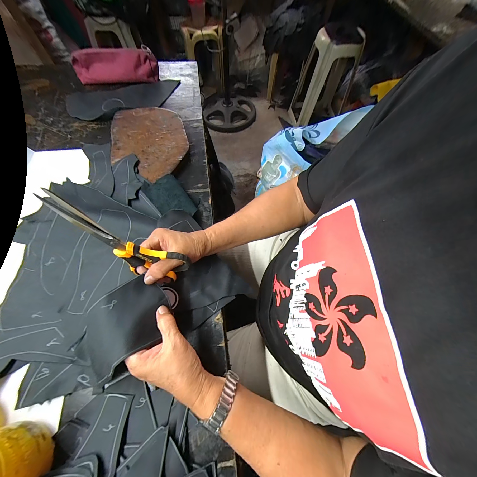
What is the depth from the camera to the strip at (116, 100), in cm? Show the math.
Edges: (65, 104), (176, 88)
True span across the line of sight ≈ 33.0 cm
Span in the image = sqrt((176 - 65)^2 + (104 - 88)^2) = 112 px
Focal length ≈ 200 px
Distance = focal length * true span / span in the image = 200 * 33.0 / 112 = 58.9 cm
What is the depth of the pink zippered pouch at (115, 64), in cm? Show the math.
Edges: (72, 67), (158, 64)
True span across the line of sight ≈ 25.9 cm
Span in the image = sqrt((158 - 72)^2 + (67 - 64)^2) = 86 px
Distance = focal length * true span / span in the image = 200 * 25.9 / 86 = 60.2 cm
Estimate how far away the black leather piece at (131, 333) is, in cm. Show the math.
Edges: (88, 356), (165, 293)
True span across the line of sight ≈ 13.0 cm
Span in the image = sqrt((165 - 88)^2 + (356 - 293)^2) = 99 px
Distance = focal length * true span / span in the image = 200 * 13.0 / 99 = 26.3 cm
